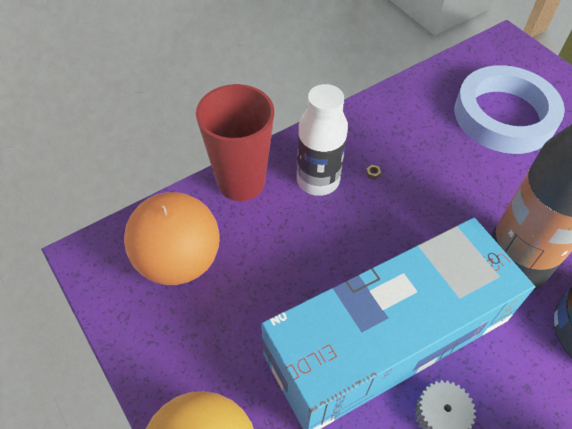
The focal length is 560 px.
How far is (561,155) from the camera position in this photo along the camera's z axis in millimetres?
381

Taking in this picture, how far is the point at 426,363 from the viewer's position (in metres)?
0.441

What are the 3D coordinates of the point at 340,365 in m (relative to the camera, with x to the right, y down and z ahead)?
(0.038, 0.104, 0.388)

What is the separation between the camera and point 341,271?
0.503m

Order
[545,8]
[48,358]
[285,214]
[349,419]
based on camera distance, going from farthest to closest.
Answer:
[545,8]
[48,358]
[285,214]
[349,419]

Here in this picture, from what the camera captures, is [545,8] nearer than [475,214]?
No

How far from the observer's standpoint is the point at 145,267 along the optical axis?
45.0 cm

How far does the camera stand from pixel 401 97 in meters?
0.628

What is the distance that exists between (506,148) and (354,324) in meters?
0.289

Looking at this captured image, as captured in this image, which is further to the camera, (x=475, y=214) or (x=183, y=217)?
(x=475, y=214)

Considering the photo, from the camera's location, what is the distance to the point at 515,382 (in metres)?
0.449

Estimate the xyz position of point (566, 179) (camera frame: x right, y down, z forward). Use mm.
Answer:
(189, -24, 381)

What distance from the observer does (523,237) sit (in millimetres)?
441

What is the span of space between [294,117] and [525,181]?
123.0 cm

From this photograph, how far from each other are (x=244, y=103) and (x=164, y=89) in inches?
48.78

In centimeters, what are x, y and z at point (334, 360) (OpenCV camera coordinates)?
(3.4, 10.1, 39.0)

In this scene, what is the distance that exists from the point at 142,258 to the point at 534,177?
0.990 feet

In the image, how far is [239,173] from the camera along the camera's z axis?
0.502 metres

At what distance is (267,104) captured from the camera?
488 millimetres

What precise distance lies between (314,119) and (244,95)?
0.069m

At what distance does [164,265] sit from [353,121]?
272 mm

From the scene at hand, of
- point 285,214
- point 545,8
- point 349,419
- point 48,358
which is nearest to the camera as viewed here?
point 349,419

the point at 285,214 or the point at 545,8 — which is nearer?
the point at 285,214
